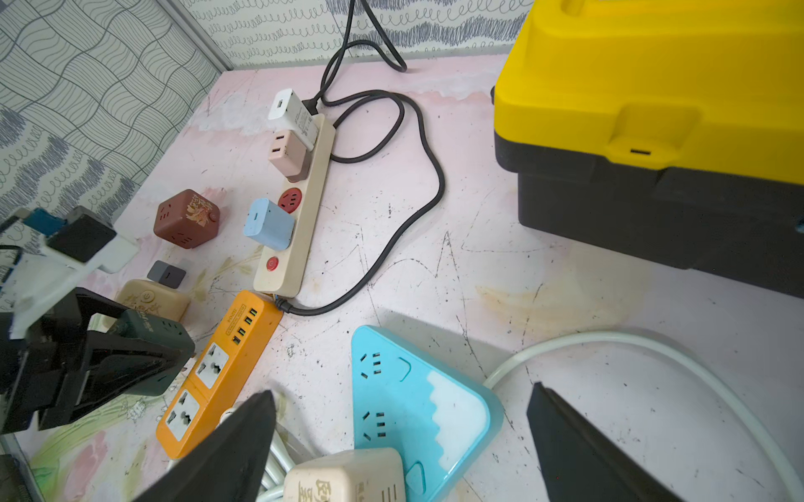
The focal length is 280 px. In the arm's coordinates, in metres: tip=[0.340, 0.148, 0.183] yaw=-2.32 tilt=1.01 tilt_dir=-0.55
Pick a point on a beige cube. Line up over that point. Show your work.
Beige cube: at (148, 300)
Where the gripper would land: (450, 411)
Gap right in the image ≈ -0.361 m
Gap up in the image ≈ 0.111 m
Image right, in the arm's axes = (cos(yaw), sin(yaw)) = (cos(-2.32), sin(-2.32)) = (-0.681, -0.732)
Image up, in the arm's axes = (-sin(yaw), cos(yaw)) = (0.732, -0.681)
Move = gap right · image right + gap up · image up = -0.361 · (-0.681, -0.732) + 0.111 · (0.732, -0.681) = (0.327, 0.189) m
New position = tip + move = (0.340, 0.148) + (0.327, 0.189) = (0.667, 0.337) m
Distance to move = √(0.327² + 0.189²) = 0.378 m
Lined up before the move (within 0.02 m)? 0.378 ≥ 0.02, so no
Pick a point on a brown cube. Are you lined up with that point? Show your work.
Brown cube: at (186, 218)
Where the gripper would land: (450, 411)
Gap right in the image ≈ -0.348 m
Gap up in the image ≈ 0.220 m
Image right, in the arm's axes = (cos(yaw), sin(yaw)) = (cos(-2.32), sin(-2.32)) = (-0.681, -0.732)
Image up, in the arm's axes = (-sin(yaw), cos(yaw)) = (0.732, -0.681)
Move = gap right · image right + gap up · image up = -0.348 · (-0.681, -0.732) + 0.220 · (0.732, -0.681) = (0.398, 0.105) m
New position = tip + move = (0.340, 0.148) + (0.398, 0.105) = (0.738, 0.253) m
Distance to move = √(0.398² + 0.105²) = 0.412 m
Lined up (within 0.02 m)? 0.412 ≥ 0.02, so no
